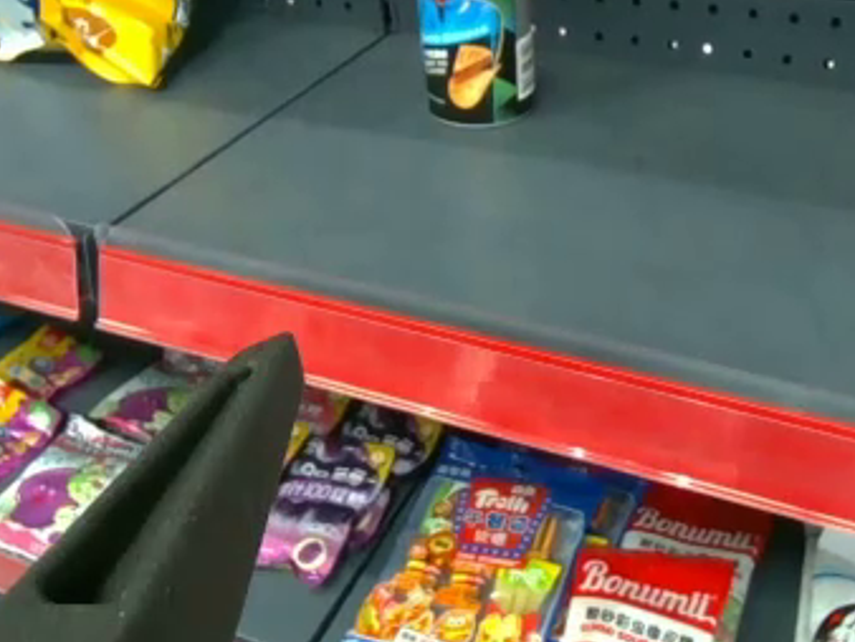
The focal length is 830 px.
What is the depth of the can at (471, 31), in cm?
44.0
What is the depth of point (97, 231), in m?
0.39
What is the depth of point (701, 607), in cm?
66.4
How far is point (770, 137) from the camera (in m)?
0.46
